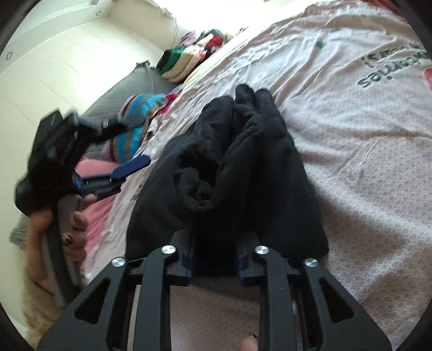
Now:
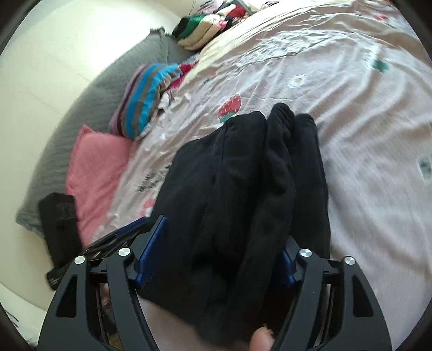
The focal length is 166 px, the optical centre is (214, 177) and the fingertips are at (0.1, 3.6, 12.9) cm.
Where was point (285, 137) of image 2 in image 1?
[248, 98]
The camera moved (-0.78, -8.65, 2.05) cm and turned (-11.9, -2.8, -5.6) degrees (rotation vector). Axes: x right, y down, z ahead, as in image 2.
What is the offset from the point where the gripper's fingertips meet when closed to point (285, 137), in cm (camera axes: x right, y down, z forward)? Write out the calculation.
Match in image 1: (248, 98)
Lens distortion: too large to triangulate
Depth by eye ≈ 13.2 cm
Right of the camera ≈ 6.2 cm
Down from the camera ≈ -3.5 cm
From the fingertips = (right, down, depth) - fingertips = (6.2, -3.5, 13.2) - (0.1, 3.6, 12.9) = (6.1, -7.1, 0.3) cm
If I closed now, would that point be between the fingertips? no
